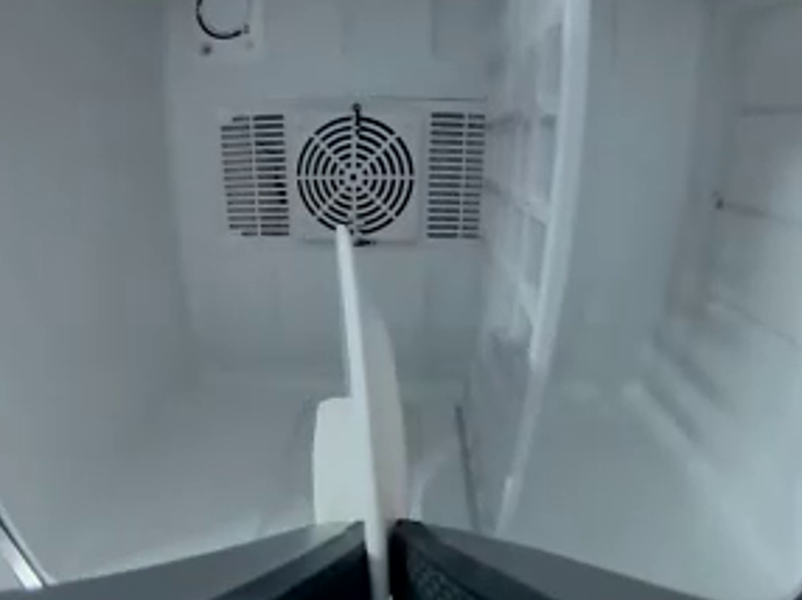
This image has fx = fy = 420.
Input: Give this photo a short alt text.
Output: Gripper inside a white, vented compartment
Input: Grasp planning: width of the fan grille at pixel (x=354, y=172)?
Output: 8.3 centimeters.
Input: How far from the camera would you say the fan grille at pixel (x=354, y=172) is?
Output: 27.6 centimeters.
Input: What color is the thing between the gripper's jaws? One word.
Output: White
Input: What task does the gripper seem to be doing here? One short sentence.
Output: It seems to be moving a thin white piece into or out of a fridge-like compartment.
